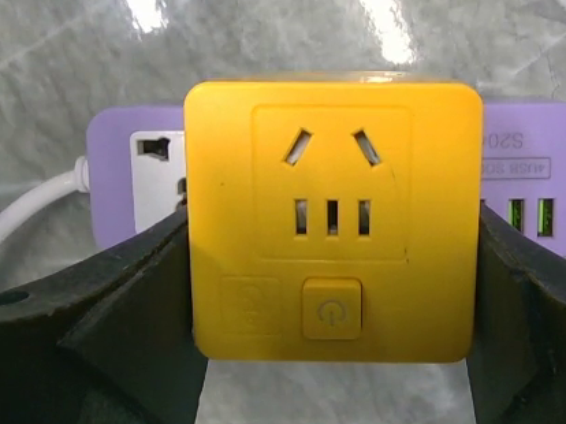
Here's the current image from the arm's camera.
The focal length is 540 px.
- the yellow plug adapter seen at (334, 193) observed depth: 4.1 inches.
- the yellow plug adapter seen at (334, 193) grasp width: 2.3 inches.
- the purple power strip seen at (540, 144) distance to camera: 6.4 inches.
